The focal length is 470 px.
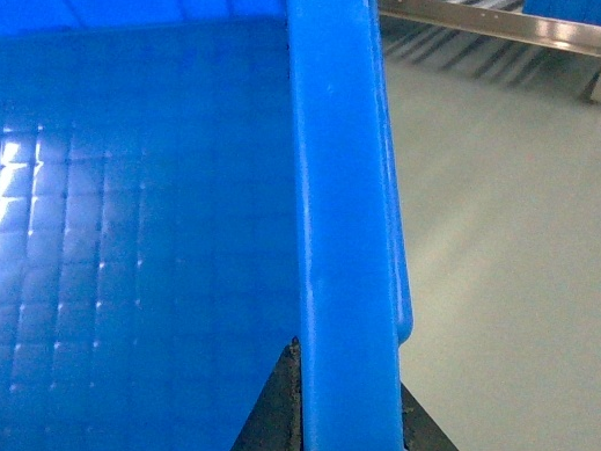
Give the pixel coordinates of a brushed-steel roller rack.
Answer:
(484, 14)

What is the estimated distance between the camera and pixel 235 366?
22.6cm

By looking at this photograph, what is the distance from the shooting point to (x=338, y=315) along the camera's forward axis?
7.7 cm

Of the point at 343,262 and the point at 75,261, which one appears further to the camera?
the point at 75,261

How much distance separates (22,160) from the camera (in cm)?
26.8

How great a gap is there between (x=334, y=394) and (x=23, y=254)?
0.24m

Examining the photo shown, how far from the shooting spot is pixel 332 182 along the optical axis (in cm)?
8.4

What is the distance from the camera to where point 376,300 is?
7.8 centimetres

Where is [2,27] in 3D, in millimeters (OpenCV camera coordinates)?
(-186, -124, 288)

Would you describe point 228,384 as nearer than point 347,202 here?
No

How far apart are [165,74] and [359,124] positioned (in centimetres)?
22.2

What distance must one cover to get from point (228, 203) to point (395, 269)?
181mm

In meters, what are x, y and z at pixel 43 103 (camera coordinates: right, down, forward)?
(-0.155, -0.073, 0.277)

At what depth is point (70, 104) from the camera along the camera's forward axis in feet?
0.90

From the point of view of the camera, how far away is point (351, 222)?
0.08m

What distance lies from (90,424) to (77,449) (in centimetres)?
1.3

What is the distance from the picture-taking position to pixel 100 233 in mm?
249
